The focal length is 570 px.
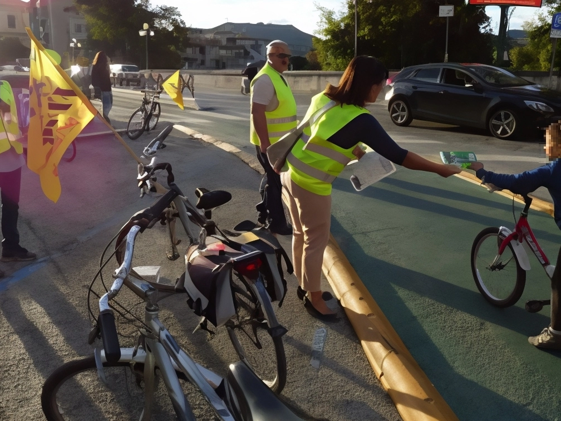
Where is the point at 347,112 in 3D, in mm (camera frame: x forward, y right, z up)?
(3800, 443, 649)

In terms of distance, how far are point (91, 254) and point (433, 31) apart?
3256cm

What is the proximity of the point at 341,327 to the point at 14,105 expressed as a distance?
353 cm

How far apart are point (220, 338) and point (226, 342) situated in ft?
0.18

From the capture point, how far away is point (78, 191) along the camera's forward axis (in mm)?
8067

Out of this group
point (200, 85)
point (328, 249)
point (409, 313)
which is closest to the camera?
point (409, 313)

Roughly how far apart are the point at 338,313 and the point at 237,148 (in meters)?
6.64

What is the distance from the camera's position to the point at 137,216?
305cm

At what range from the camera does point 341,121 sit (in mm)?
3784

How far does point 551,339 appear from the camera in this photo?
148 inches

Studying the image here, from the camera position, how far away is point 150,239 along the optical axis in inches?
238

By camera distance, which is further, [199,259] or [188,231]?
[188,231]

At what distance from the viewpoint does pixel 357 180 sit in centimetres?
416

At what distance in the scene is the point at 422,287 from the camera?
4883 millimetres

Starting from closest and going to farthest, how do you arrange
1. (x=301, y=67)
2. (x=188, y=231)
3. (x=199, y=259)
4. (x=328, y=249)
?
(x=199, y=259), (x=188, y=231), (x=328, y=249), (x=301, y=67)

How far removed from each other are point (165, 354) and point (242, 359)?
41.2 inches

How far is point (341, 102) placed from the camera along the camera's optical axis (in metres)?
3.82

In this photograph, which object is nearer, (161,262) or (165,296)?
(165,296)

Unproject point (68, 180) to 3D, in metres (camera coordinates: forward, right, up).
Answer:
(8.64, -3.20, 0.45)

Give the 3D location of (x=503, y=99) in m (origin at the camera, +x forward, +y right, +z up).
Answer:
(12.73, 4.92, 2.44)

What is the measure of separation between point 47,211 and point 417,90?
10220 mm

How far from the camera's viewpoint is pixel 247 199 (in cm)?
754

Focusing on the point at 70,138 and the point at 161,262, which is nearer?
the point at 70,138
